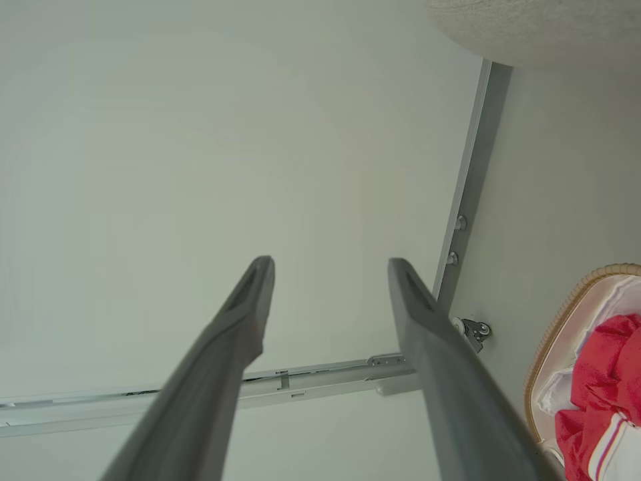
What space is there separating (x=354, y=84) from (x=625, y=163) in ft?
1.405

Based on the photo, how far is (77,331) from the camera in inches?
29.12

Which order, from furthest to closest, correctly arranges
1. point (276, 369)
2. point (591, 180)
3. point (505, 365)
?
point (276, 369), point (505, 365), point (591, 180)

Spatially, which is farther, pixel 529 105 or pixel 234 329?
pixel 529 105

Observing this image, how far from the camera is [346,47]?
1.833ft

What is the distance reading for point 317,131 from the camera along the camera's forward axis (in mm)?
623

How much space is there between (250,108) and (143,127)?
0.190m

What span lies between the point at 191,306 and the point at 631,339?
2.515 ft

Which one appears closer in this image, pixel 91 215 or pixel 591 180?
pixel 591 180

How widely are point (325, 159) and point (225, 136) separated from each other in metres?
0.195

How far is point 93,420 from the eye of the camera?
73.5 centimetres

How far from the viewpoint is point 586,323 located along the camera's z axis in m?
0.387

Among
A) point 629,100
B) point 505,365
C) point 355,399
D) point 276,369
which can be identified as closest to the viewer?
point 629,100

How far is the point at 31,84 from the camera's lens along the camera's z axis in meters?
0.504

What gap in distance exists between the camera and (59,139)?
0.550 meters

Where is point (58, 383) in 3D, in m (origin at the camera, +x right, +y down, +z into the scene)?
(-0.669, 0.364, 0.806)

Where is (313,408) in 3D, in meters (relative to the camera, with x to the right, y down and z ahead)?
(-0.017, 0.404, 0.784)

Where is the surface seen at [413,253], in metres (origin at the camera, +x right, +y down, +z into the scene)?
(0.226, 0.032, 0.795)

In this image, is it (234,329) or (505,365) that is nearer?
(234,329)

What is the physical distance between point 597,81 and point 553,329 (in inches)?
14.49

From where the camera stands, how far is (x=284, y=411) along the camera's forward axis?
2.548 ft

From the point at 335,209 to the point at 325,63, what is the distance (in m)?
0.282

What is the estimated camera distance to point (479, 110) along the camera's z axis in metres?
0.643
